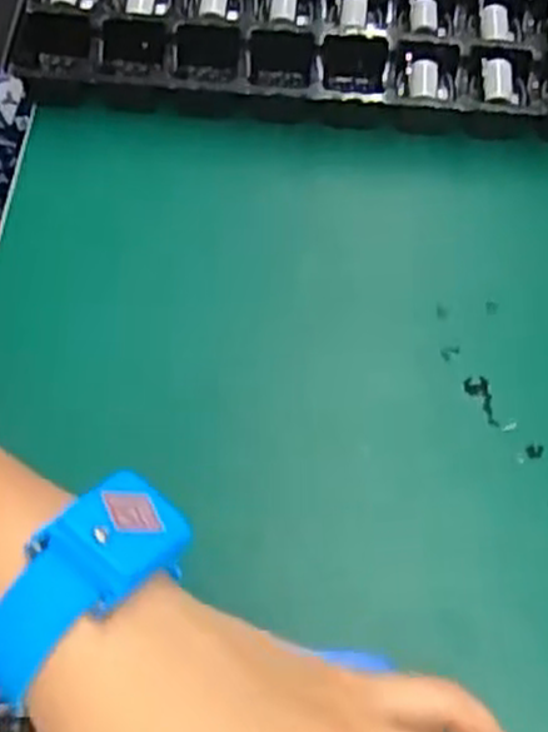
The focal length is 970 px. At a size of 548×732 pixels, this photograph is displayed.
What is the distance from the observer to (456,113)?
407mm

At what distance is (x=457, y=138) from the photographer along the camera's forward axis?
1.383 feet

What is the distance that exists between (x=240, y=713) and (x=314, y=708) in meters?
0.020

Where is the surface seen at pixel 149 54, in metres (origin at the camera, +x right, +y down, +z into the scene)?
(-0.057, -0.142, 0.436)

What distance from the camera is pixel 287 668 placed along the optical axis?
0.267 meters

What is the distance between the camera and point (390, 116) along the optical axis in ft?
1.352

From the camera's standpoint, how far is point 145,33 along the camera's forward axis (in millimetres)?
424

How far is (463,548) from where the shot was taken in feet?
1.165

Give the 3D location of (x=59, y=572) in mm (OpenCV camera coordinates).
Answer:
(-53, 51, 256)

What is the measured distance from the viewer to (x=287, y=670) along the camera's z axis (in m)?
0.267

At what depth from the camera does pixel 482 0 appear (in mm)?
429

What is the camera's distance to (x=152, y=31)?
16.64 inches

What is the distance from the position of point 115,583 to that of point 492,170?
0.255 metres

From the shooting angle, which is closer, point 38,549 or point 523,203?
point 38,549

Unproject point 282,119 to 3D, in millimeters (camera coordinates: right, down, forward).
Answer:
(3, -109, 419)

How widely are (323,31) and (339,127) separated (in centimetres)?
4.2

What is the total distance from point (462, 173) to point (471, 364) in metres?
0.091

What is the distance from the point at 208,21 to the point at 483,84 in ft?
0.413

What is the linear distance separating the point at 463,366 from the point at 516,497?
5.5 centimetres
